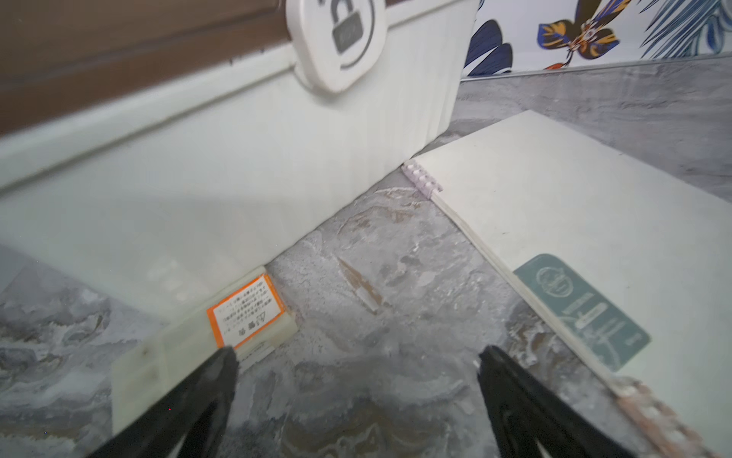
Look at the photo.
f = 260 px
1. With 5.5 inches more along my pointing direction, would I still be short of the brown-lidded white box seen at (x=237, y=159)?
No.
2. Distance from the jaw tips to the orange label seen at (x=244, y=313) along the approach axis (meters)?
~0.055 meters.
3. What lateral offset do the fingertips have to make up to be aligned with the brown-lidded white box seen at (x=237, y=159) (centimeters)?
6.0 centimeters left.
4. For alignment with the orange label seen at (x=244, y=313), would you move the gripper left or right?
Left.
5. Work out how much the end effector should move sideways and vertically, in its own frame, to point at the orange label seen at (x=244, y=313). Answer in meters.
0.072 meters left, 0.034 meters down.
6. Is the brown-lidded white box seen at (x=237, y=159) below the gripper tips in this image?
No.
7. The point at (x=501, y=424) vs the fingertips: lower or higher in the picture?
Lower.
